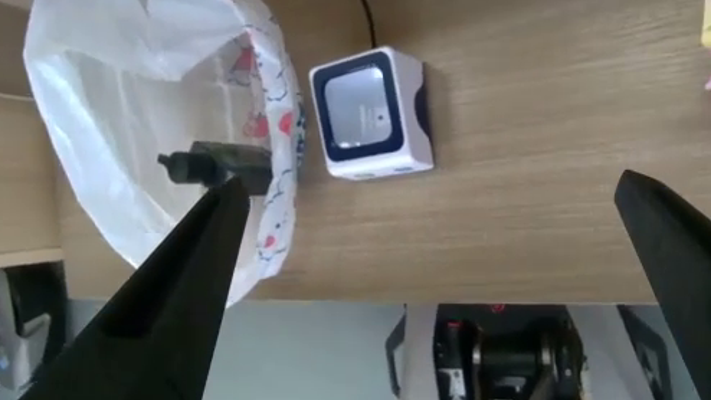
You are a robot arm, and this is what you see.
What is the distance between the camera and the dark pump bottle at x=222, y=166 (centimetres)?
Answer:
About 49.0 centimetres.
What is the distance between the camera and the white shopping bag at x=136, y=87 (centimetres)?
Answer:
About 56.1 centimetres.
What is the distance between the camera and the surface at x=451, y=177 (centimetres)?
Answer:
About 45.8 centimetres.
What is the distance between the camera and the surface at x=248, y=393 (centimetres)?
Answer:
About 159.4 centimetres.
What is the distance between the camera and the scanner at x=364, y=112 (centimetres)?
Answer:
About 44.0 centimetres.
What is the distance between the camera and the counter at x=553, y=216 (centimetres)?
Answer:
About 40.9 centimetres.
